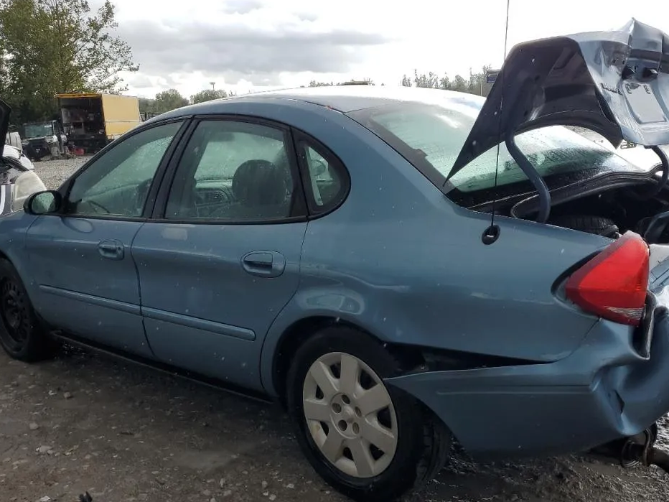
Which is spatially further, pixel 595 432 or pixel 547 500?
pixel 547 500

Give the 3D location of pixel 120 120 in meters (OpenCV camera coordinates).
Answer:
(-11.53, -7.05, 39.49)

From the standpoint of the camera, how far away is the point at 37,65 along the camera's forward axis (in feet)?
149

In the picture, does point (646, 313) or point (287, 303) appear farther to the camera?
point (287, 303)

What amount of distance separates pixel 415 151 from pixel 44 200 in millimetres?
2406

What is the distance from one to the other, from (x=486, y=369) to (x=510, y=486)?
32.1 inches

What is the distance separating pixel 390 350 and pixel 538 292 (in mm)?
598

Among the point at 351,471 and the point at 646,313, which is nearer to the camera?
the point at 646,313

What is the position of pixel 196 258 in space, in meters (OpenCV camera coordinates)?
(-0.61, 0.04, 3.20)

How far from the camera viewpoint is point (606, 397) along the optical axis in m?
2.19

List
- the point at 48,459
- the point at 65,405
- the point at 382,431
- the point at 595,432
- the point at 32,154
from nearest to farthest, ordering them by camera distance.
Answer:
the point at 595,432 → the point at 382,431 → the point at 48,459 → the point at 65,405 → the point at 32,154

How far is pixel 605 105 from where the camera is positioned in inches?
87.8

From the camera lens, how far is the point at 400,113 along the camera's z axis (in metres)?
3.06

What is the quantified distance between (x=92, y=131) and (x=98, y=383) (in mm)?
36594

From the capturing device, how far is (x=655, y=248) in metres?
2.80

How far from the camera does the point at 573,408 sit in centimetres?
220

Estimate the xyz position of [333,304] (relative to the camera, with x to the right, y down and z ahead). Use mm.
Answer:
(-4, 200, 2667)

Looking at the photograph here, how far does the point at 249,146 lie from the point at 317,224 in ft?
2.03

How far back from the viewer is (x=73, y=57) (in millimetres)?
45763

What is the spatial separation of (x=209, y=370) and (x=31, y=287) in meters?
1.64

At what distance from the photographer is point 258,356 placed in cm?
301

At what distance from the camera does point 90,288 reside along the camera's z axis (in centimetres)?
385

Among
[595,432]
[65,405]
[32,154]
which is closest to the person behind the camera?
[595,432]
